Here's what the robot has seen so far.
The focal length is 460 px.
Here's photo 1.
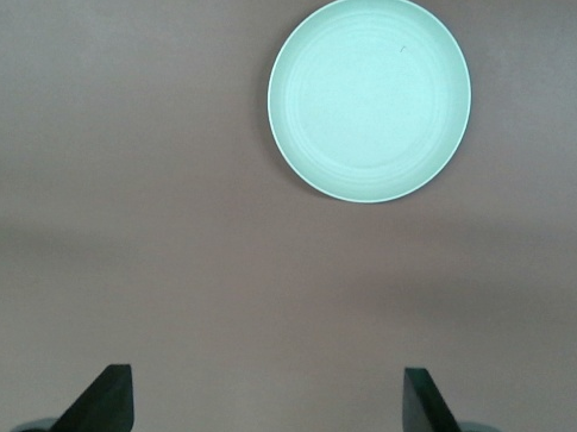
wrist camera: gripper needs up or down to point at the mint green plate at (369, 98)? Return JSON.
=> {"value": "up"}
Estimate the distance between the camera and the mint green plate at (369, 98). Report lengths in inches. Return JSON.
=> {"value_in": 20.7}
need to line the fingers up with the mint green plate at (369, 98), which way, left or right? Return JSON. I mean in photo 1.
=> {"value": "right"}
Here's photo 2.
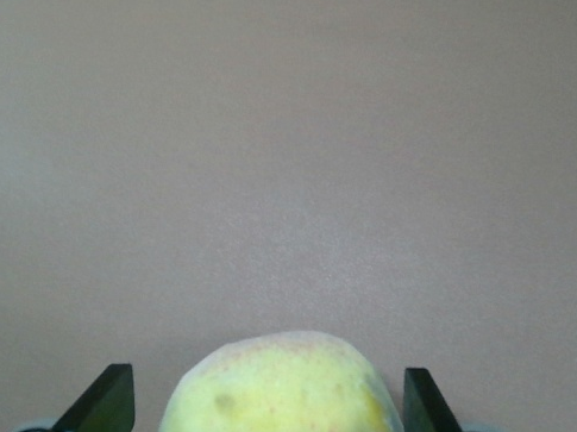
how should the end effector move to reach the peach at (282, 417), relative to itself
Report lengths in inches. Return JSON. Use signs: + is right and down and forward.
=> {"right_in": 0.2, "down_in": 0.0, "forward_in": -0.9}
